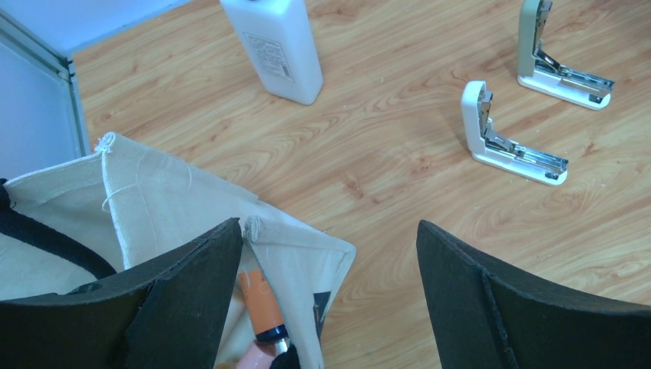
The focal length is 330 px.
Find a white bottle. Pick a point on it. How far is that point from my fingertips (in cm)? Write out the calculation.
Where the fingertips would meet: pixel (328, 226), depth ≈ 14.9 cm
White bottle: pixel (269, 22), depth ≈ 32.1 cm
Ahead = object depth - fingertip depth = 32.1 - 14.9 = 17.2 cm
Right of the fingertips ≈ -5.9 cm
Down from the fingertips ≈ -17.8 cm
Straight-line distance = √(ahead² + right² + down²) = √(17.2² + (-5.9)² + (-17.8)²) = 25.4 cm
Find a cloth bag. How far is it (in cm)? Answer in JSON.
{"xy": [127, 199], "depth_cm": 17.5}
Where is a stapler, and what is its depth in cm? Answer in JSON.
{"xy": [546, 76], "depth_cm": 40.1}
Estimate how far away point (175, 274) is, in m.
0.084
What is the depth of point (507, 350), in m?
0.074
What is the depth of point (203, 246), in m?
0.105
